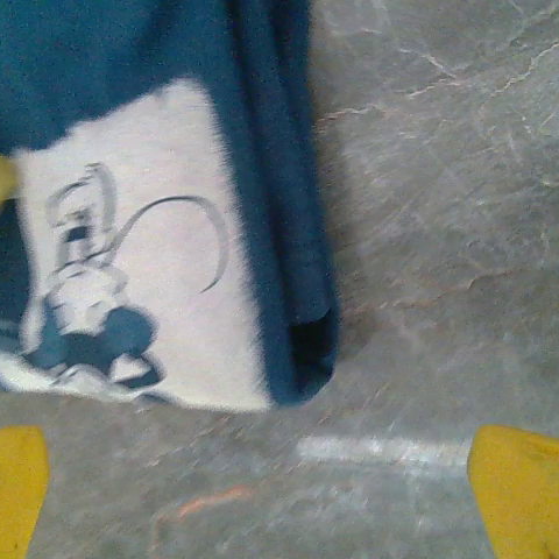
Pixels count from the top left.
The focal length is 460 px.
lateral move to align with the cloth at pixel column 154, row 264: left: 3.6 cm
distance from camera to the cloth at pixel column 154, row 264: 16.0 cm
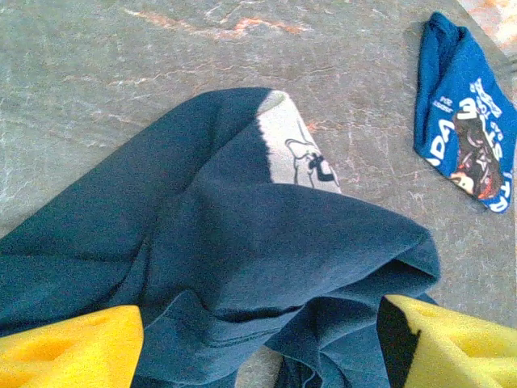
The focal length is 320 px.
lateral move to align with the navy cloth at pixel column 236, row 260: left: 1.2 cm
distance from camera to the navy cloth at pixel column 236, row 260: 17.0 cm
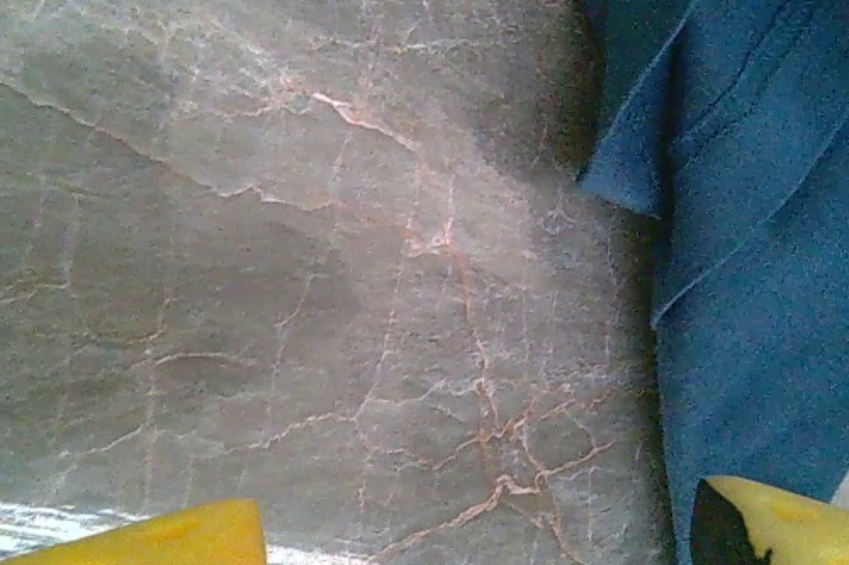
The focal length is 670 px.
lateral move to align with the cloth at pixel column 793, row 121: right: 6.3 cm
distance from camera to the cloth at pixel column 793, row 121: 13.2 cm
